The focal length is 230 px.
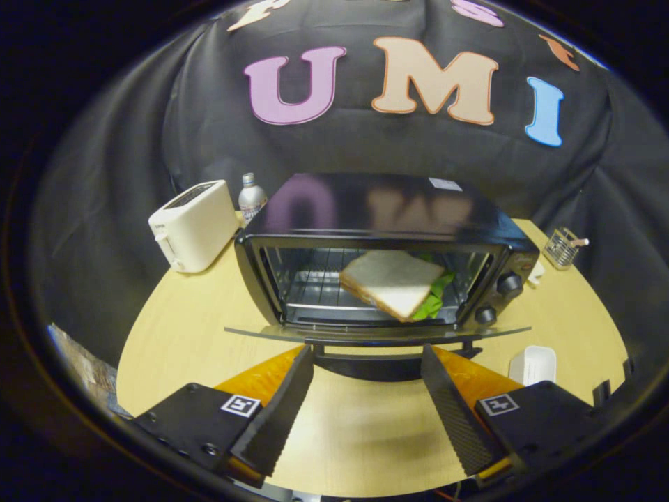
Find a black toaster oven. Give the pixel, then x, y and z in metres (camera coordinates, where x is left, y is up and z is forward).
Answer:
(382, 209), at (-0.052, 0.053, 0.244)

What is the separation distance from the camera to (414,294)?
0.245m

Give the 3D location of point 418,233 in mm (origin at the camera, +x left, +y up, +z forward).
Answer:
(-76, 19, 198)

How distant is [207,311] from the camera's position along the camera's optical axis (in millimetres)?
362

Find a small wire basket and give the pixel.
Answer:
(562, 248)

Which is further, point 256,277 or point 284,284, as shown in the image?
point 284,284

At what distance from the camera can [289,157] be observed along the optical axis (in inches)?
24.18

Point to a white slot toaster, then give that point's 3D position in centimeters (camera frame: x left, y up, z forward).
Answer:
[194, 224], at (29.5, 6.4, 41.1)

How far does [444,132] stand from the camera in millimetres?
491

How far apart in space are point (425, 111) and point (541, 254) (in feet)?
1.869

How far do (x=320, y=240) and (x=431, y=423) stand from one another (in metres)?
0.270

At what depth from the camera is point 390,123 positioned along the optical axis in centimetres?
50.5

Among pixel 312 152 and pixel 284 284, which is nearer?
pixel 284 284

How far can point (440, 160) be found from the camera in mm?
549

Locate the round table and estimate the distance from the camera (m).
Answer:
(187, 328), 0.324 m

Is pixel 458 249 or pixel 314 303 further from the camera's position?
pixel 314 303

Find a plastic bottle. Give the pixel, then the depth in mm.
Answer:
(252, 197), 440 mm

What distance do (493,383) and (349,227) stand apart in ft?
0.595

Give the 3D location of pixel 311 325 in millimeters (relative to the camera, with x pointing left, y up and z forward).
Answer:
(35, -117, 298)

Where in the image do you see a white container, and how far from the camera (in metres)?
[532,365], 0.201 metres

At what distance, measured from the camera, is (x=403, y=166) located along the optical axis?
0.584 m

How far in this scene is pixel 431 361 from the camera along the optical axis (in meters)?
0.118

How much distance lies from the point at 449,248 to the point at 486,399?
163 mm
